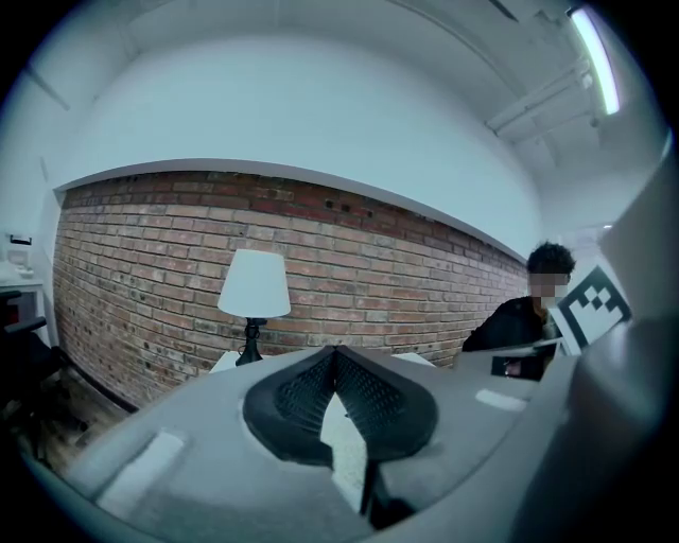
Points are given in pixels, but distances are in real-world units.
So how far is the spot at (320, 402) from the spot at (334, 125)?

32.6 inches

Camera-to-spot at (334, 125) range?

21.2 inches

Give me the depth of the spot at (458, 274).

33.9 inches

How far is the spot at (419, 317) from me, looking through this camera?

30.6 inches

